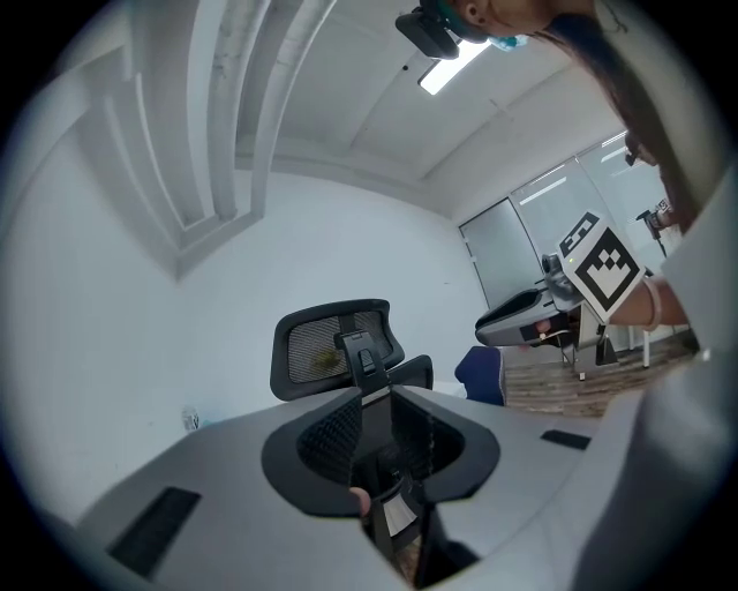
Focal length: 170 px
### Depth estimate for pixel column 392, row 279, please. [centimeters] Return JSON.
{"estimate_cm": 141.8}

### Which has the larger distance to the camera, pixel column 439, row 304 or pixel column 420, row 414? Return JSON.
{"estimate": "pixel column 439, row 304"}

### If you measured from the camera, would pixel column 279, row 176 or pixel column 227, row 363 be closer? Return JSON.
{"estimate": "pixel column 227, row 363"}

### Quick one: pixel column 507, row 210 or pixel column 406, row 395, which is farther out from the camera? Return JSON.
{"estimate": "pixel column 507, row 210"}

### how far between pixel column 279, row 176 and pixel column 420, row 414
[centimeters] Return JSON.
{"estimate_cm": 167.2}

